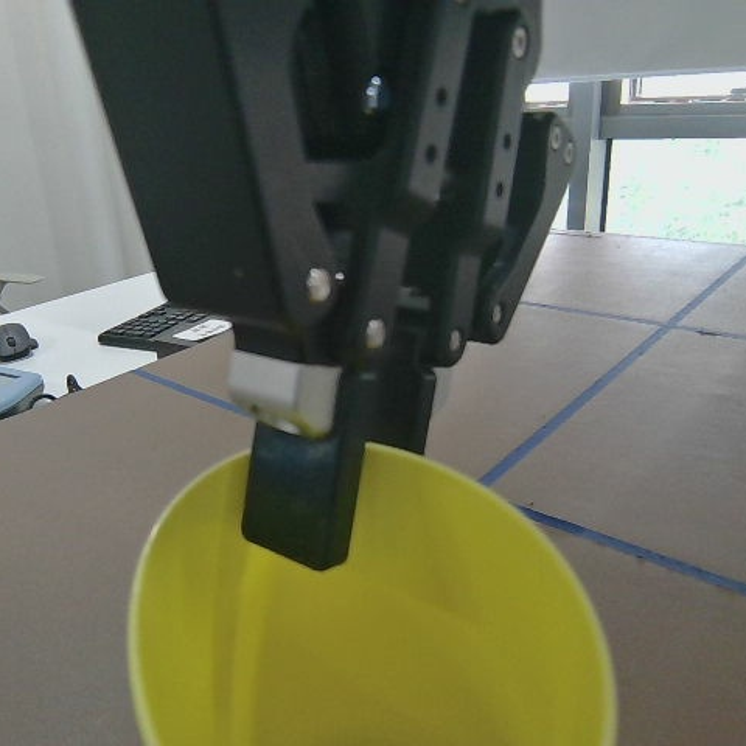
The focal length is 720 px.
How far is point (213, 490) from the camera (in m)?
0.141
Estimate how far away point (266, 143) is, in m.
0.099
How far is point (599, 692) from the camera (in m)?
0.112
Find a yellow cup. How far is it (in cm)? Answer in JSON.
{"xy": [453, 633], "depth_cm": 14.8}
